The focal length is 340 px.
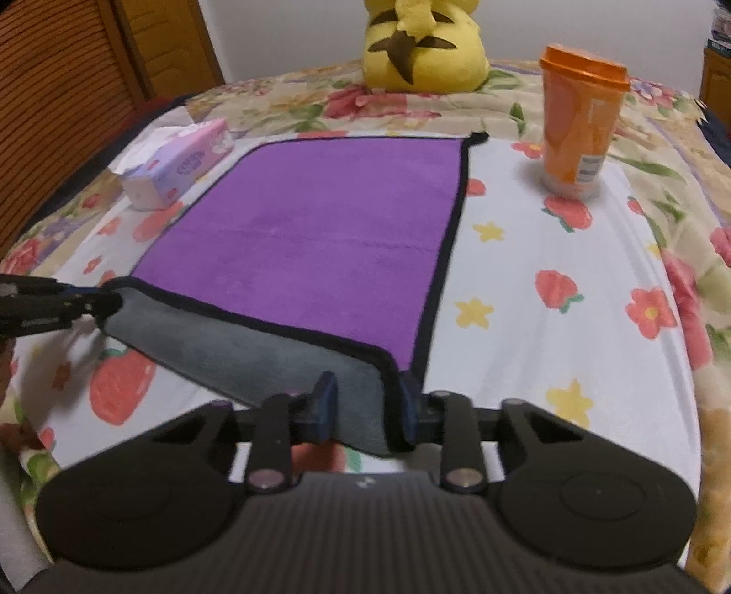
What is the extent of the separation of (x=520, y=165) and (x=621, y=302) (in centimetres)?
18.9

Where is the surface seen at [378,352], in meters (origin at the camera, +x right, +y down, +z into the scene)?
(0.006, 0.027, 0.171)

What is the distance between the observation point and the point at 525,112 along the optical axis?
0.441 meters

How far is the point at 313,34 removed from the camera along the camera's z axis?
1.294 meters

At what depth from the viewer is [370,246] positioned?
0.824ft

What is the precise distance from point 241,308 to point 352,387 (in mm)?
114

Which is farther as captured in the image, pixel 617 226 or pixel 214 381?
pixel 617 226

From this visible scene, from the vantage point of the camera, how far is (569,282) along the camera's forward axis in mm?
206

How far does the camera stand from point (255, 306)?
23.0cm

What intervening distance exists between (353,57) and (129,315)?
1.657 metres

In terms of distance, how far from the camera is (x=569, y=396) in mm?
156

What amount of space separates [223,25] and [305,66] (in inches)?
23.04

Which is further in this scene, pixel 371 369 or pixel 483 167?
pixel 483 167

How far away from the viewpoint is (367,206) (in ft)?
0.934

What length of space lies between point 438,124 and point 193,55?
172.3 centimetres

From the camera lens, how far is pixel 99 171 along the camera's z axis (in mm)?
553

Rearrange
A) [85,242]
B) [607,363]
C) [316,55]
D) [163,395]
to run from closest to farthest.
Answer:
[607,363] < [163,395] < [85,242] < [316,55]

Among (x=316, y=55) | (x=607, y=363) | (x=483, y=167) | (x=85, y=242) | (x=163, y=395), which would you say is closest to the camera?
(x=607, y=363)

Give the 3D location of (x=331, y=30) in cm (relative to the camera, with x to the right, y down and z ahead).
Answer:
(-17.0, -130.7, 126.1)

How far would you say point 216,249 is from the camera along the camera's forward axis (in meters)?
0.282

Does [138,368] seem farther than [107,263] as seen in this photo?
No

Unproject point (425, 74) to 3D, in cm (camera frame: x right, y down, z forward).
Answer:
(9.9, -38.4, 48.0)

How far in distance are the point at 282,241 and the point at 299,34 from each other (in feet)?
5.487
